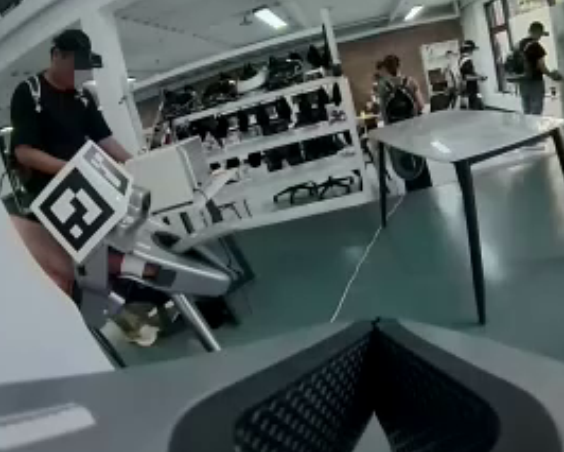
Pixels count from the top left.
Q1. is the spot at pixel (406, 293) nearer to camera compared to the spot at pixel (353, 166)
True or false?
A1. true

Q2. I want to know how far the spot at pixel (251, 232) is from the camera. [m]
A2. 3.04 m

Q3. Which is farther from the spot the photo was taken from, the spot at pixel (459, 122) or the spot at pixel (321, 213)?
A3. the spot at pixel (321, 213)

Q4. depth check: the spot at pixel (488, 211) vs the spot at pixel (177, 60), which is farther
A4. the spot at pixel (177, 60)

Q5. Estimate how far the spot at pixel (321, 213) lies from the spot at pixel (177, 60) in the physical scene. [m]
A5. 4.18 m

